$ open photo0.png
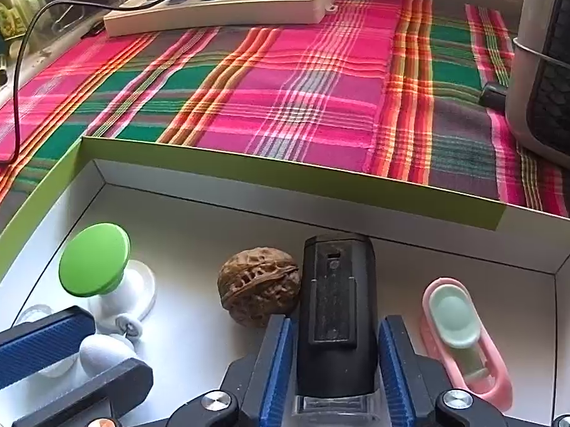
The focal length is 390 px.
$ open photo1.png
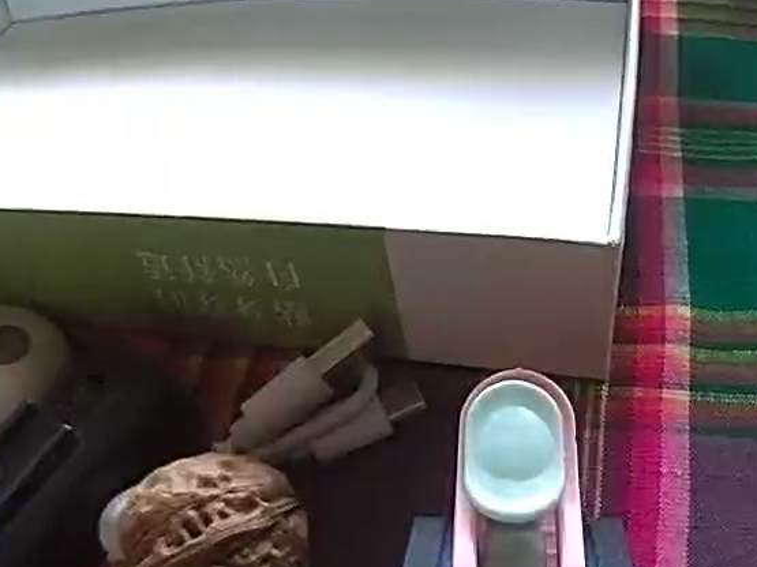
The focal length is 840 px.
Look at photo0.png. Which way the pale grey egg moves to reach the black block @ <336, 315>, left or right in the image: right.
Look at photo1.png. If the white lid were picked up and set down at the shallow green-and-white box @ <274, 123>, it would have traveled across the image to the left.
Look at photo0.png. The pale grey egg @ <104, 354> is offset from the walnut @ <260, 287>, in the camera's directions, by 2 in to the left, 1 in down and 1 in back.
